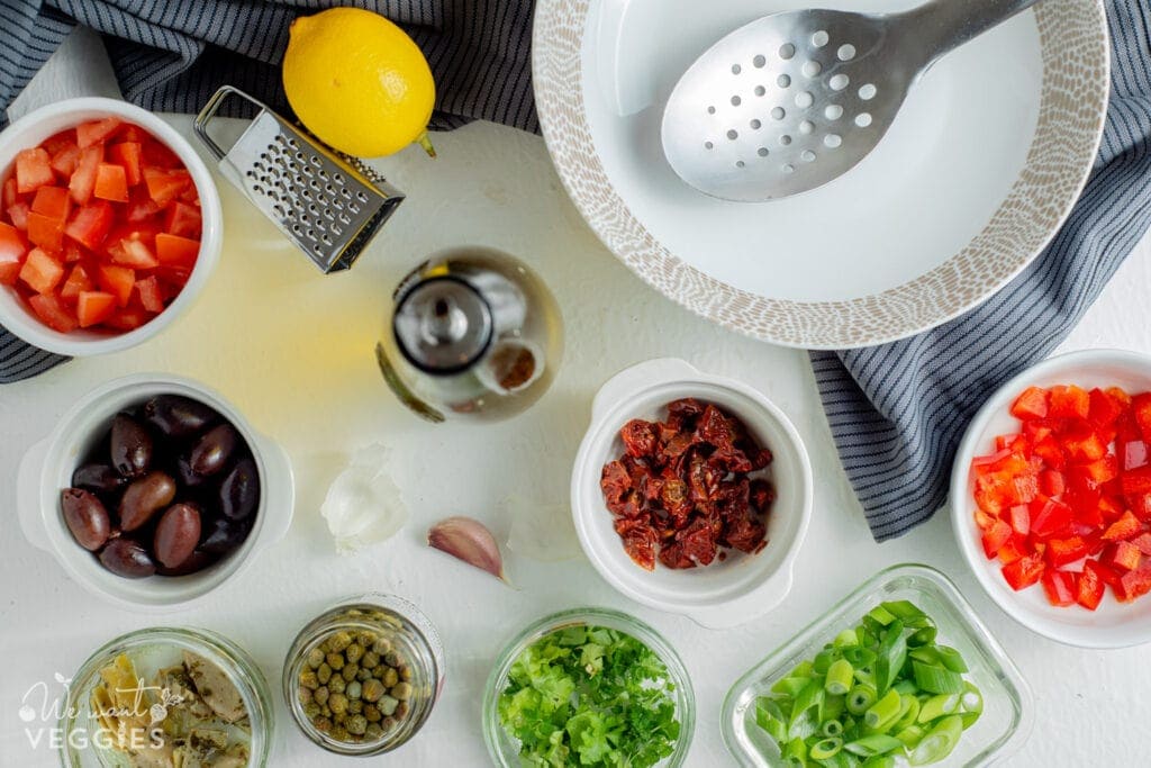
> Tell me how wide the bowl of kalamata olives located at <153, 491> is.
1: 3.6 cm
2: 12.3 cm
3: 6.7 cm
2
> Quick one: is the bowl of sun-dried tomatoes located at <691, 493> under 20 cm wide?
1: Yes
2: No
1
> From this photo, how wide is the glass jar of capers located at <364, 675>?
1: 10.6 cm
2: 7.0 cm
2
